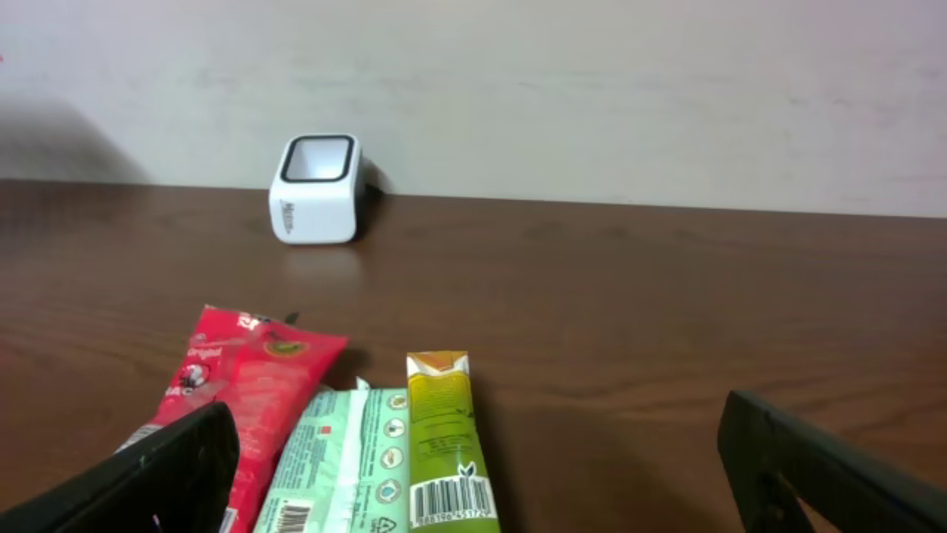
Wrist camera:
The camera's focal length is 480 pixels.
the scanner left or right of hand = left
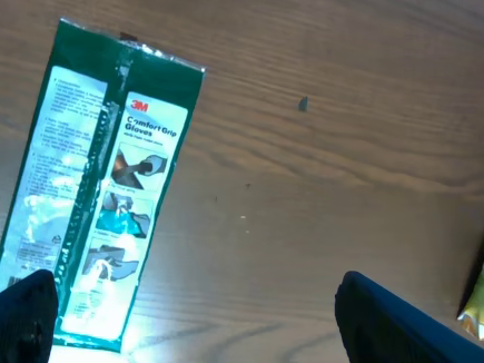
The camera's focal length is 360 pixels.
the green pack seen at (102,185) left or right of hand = left
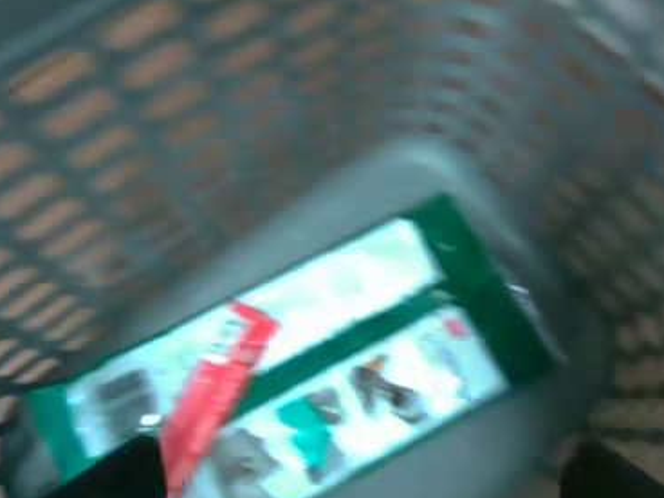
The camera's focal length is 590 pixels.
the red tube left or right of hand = left
